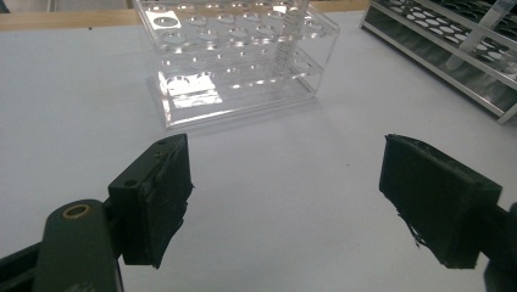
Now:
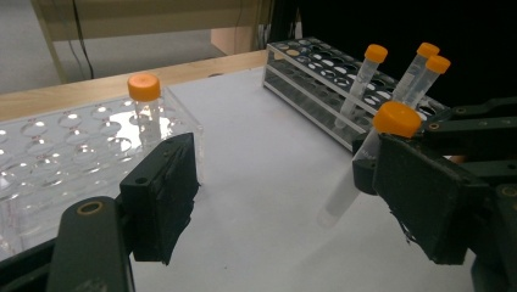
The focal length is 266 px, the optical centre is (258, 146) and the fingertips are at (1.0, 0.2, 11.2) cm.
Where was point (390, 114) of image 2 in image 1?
out of view
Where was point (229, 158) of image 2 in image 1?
[338, 81]
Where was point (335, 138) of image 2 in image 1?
[444, 77]
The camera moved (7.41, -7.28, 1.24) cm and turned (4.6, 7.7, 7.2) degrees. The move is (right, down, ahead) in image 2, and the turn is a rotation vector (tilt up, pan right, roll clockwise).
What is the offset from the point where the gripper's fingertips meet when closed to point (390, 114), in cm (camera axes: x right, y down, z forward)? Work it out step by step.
In image 1: out of view, so can't triangulate
Estimated depth: about 13.1 cm
Right of the camera = (x - centre x) * depth / focal length = (390 - 258) * 13.1 / 266 = 6.5 cm
Down from the camera = (y - centre y) * depth / focal length = (114 - 146) * 13.1 / 266 = -1.6 cm
Offset = (right, down, depth) - fingertips = (6.5, -1.6, 13.1) - (1.0, 0.2, 11.2) = (5.5, -1.8, 1.9) cm
Would the fingertips close on that exact spot? no
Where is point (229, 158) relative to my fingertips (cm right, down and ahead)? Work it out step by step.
In image 1: (338, 81)
Lens distortion: small
Corrected for the turn = (338, 81) rotated by (-4.6, -7.7, -7.2) degrees = (292, 98)
Parallax in x = 292 - 229 = 63 px
Pixels from centre = 292 - 258 = 34 px
Depth = (focal length * move right - pixels from centre * move ahead) / parallax = (266 * 7.41 - 34 * 1.24) / 63 = (1971.06 - 42.16) / 63 = 1928.9 / 63 = 30.6 cm
Right of the camera = (x - centre x) * depth / focal length = (229 - 258) * 30.6 / 266 = -3.3 cm
Down from the camera = (y - centre y) * depth / focal length = (158 - 146) * 30.6 / 266 = 1.4 cm
Offset = (right, down, depth) - fingertips = (-3.3, 1.4, 30.6) - (1.0, 0.2, 11.2) = (-4.3, 1.2, 19.4) cm
Would the fingertips close on that exact spot? no
